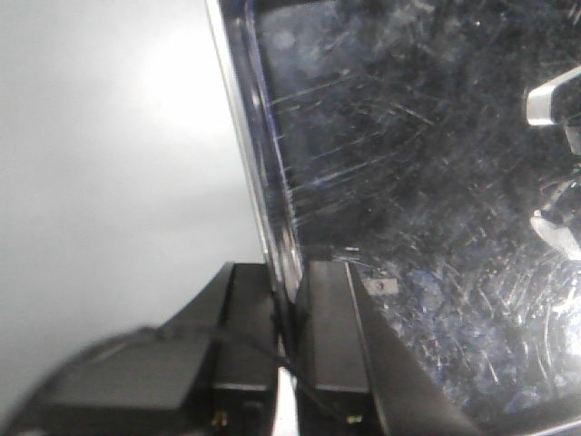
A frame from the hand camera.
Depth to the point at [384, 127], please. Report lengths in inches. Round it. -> It's about 7 in away.
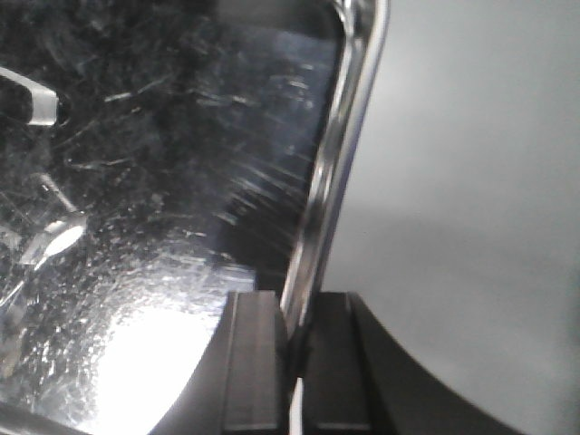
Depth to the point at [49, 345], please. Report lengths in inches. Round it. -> It's about 6 in away.
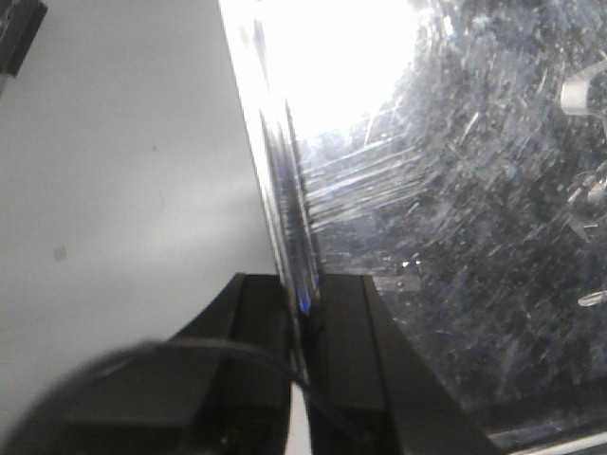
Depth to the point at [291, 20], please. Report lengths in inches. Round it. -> It's about 6 in away.
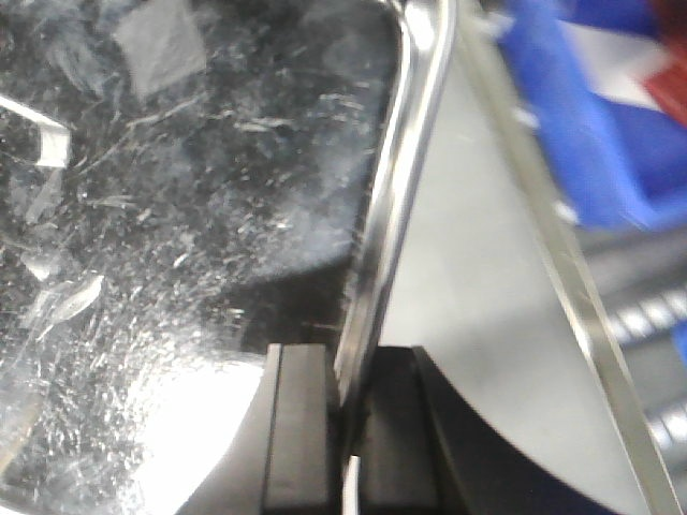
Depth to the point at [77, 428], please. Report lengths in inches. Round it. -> It's about 6 in away.
